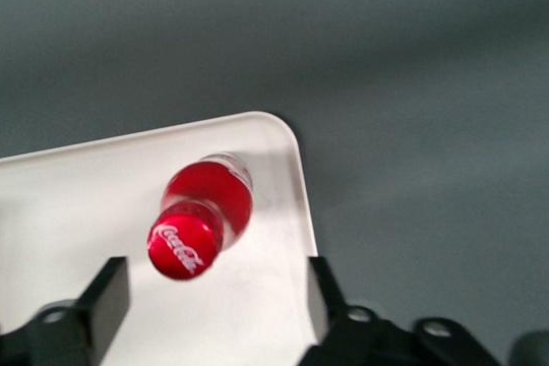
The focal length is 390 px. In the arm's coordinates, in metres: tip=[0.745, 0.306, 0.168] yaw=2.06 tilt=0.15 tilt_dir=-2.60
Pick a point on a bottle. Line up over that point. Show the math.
Bottle: pixel (197, 220)
Going straight down, the gripper lands at: (213, 268)
Error right in the image ≈ -0.006 m
Error up in the image ≈ 0.019 m
Image right, in the arm's axes = (cos(yaw), sin(yaw)) = (cos(2.06), sin(2.06)) = (-0.470, 0.883)
Image up, in the arm's axes = (-sin(yaw), cos(yaw)) = (-0.883, -0.470)
Move = error right × image right + error up × image up = -0.006 × (-0.470, 0.883) + 0.019 × (-0.883, -0.470) = (-0.014, -0.014) m
Target = tip + move = (0.745, 0.306) + (-0.014, -0.014) = (0.731, 0.292) m
Length of the move = √((-0.014)² + (-0.014)²) = 0.01980 m
Already lined up (within 0.02 m)? 0.01980 < 0.02, so yes
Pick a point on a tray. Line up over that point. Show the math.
Tray: pixel (61, 198)
Going straight down, the gripper lands at: (213, 268)
Error right in the image ≈ -0.142 m
Error up in the image ≈ 0.005 m
Image right, in the arm's axes = (cos(yaw), sin(yaw)) = (cos(2.06), sin(2.06)) = (-0.470, 0.883)
Image up, in the arm's axes = (-sin(yaw), cos(yaw)) = (-0.883, -0.470)
Move = error right × image right + error up × image up = -0.142 × (-0.470, 0.883) + 0.005 × (-0.883, -0.470) = (0.062, -0.128) m
Target = tip + move = (0.745, 0.306) + (0.062, -0.128) = (0.807, 0.178) m
Length of the move = √(0.062² + (-0.128)²) = 0.142 m
Already lined up (within 0.02 m)? 0.142 ≥ 0.02, so no
